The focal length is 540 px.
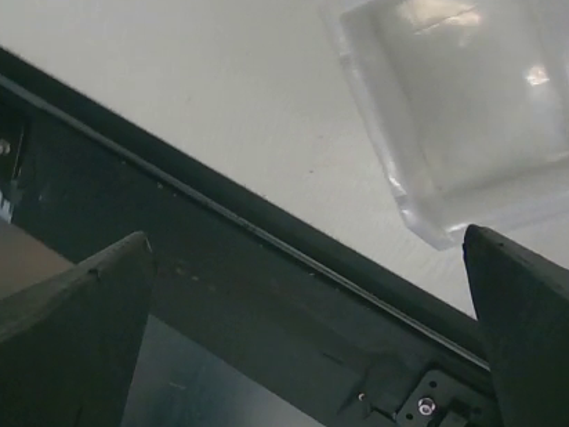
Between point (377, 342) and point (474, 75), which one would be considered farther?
point (377, 342)

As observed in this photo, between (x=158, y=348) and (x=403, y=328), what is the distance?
0.797ft

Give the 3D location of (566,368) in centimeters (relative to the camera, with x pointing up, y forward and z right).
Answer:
(-2.6, 9.0, 4.8)

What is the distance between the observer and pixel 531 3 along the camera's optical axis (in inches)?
12.65

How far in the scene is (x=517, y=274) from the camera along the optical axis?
0.365ft

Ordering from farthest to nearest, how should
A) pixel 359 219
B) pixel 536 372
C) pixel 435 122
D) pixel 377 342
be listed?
pixel 377 342, pixel 359 219, pixel 435 122, pixel 536 372

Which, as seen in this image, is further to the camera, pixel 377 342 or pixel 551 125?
pixel 377 342

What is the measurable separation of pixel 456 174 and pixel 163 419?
0.391m

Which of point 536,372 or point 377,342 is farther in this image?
point 377,342

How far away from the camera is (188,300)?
503 millimetres

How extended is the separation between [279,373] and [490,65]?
31.8 centimetres

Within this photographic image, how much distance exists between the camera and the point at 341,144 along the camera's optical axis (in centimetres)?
40.5

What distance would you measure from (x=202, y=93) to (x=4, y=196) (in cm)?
24.8

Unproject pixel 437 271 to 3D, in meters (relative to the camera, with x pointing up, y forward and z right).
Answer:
(-0.044, 0.413, 0.118)

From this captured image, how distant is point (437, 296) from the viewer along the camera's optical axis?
421 millimetres

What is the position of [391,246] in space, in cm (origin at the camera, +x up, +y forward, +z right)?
(-2.5, 41.9, 8.4)

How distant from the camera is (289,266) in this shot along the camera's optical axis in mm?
456

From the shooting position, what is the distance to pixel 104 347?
0.116 metres

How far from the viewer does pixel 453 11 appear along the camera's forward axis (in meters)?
0.341

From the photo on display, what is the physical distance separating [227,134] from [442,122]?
17.1cm

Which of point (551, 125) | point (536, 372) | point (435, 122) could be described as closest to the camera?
point (536, 372)

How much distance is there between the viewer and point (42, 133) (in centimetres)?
50.0

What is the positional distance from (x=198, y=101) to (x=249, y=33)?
2.81 inches
